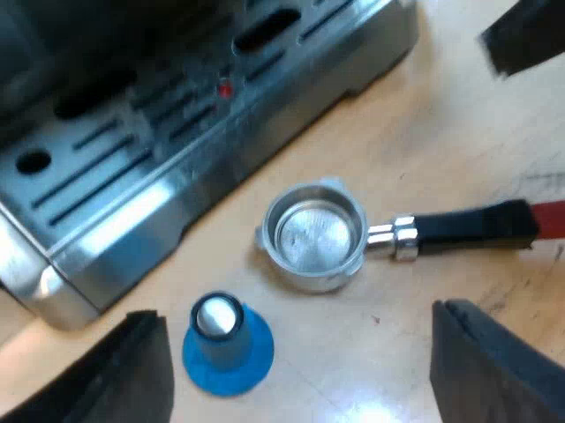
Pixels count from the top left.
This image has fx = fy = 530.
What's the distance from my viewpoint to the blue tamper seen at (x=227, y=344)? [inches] 9.5 inches.
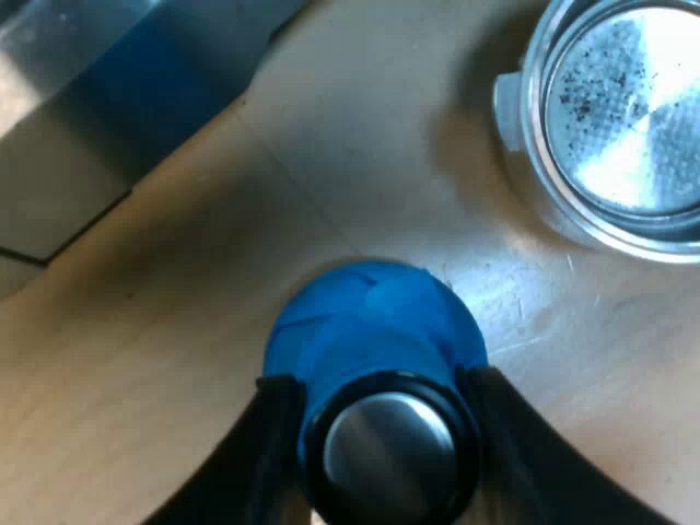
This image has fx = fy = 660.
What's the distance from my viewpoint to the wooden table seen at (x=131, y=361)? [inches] 6.1 inches.
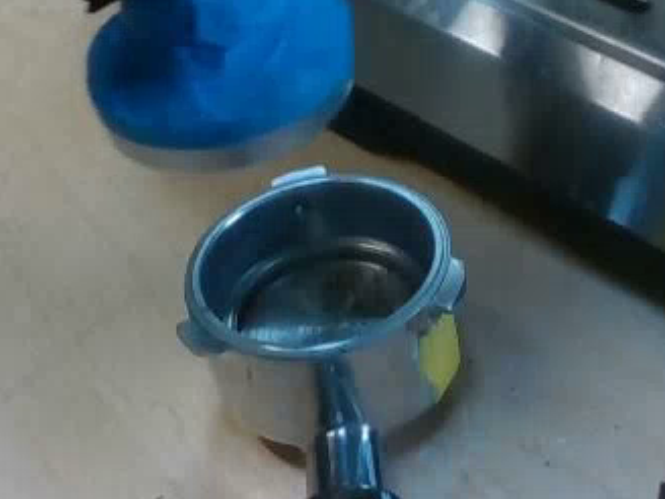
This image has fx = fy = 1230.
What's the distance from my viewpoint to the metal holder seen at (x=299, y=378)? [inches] 10.0 inches.
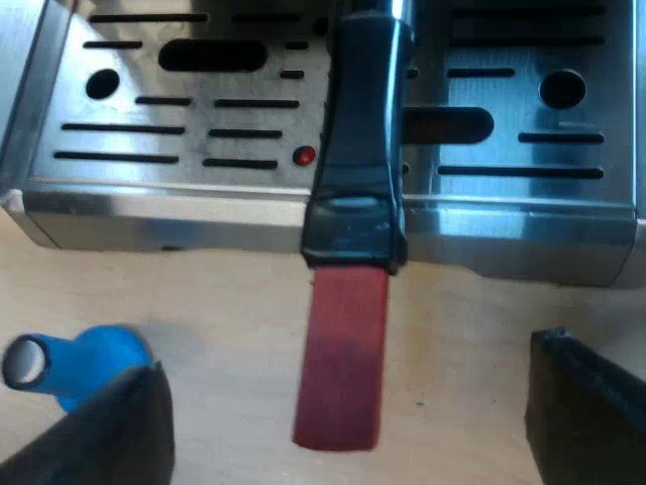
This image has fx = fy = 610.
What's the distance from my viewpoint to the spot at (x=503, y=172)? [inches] 10.3 inches.
